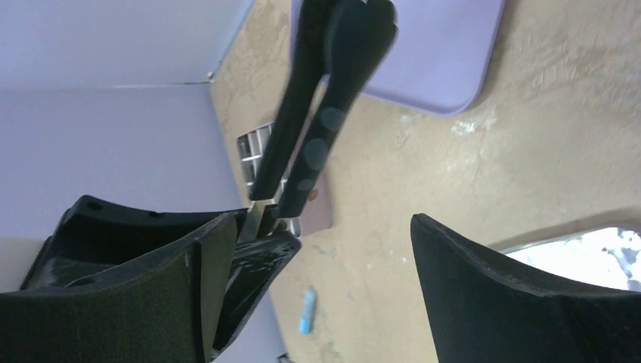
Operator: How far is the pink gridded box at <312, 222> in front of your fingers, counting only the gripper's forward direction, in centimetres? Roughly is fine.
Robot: Looks like 19 centimetres.
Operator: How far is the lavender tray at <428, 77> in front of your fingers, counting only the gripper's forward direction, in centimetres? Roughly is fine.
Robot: Looks like 21 centimetres.
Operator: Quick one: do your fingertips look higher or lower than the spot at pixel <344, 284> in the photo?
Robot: In the photo, the fingertips appear higher than the spot at pixel <344, 284>.
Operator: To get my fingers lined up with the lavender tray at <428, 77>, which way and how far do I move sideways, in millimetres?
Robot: 103 millimetres to the right, more or less.
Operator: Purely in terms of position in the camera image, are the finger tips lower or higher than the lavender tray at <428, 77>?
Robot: In the camera image, the finger tips appear lower than the lavender tray at <428, 77>.
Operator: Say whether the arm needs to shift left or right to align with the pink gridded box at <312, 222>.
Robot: I'm going with left.
